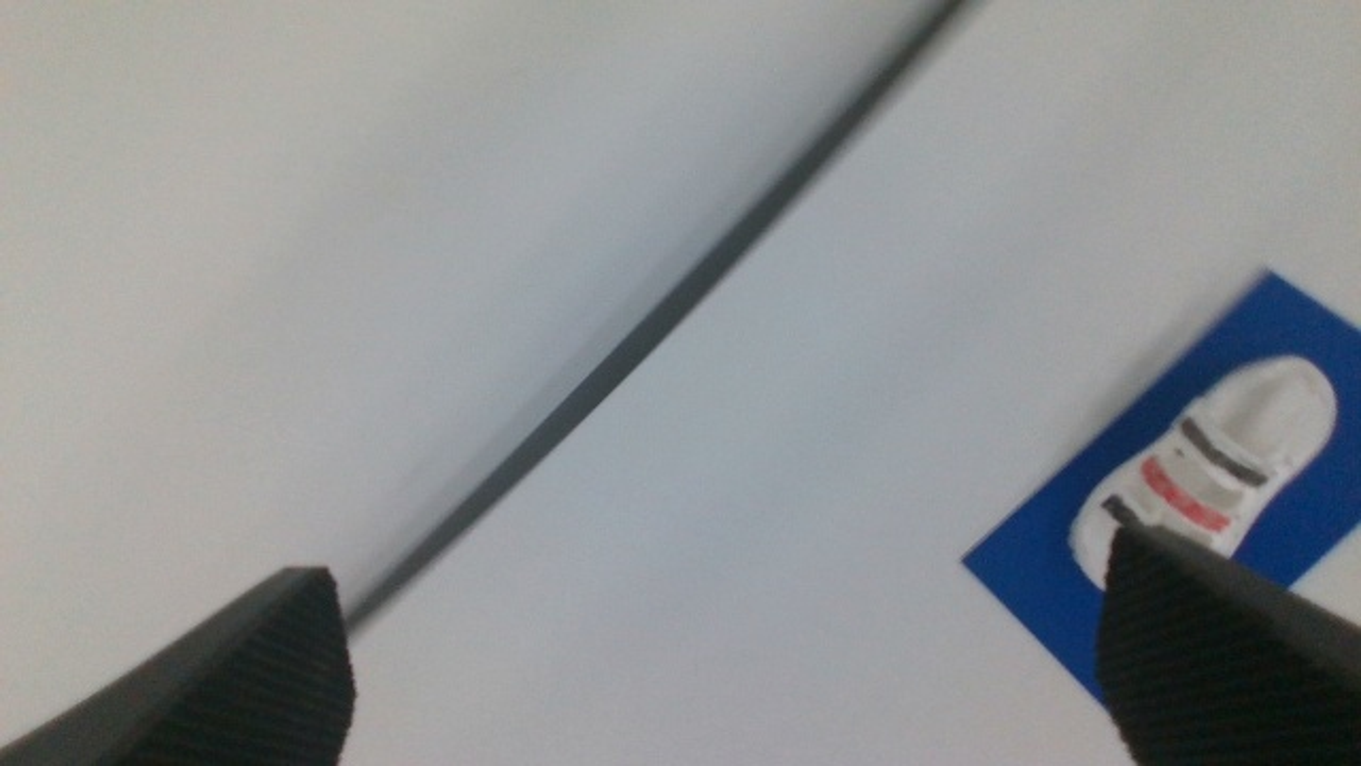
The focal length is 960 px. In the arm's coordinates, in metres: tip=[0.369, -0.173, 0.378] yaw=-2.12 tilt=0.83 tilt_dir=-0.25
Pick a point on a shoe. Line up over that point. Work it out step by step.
Shoe: at (1202, 460)
Spot straight below the gripper: (964, 735)
Error right in the image ≈ 0.121 m
Error up in the image ≈ 0.105 m
Image right, in the arm's axes = (cos(yaw), sin(yaw)) = (cos(-2.12), sin(-2.12)) = (-0.522, -0.853)
Image up, in the arm's axes = (-sin(yaw), cos(yaw)) = (0.853, -0.522)
Move = error right * image right + error up * image up = 0.121 * (-0.522, -0.853) + 0.105 * (0.853, -0.522) = (0.026, -0.158) m
Goal = tip + move = (0.369, -0.173) + (0.026, -0.158) = (0.395, -0.331) m
Distance to move = sqrt(0.026^2 + (-0.158)^2) = 0.160 m
Lined up before the move (within 0.02 m)? 0.160 >= 0.02, so no
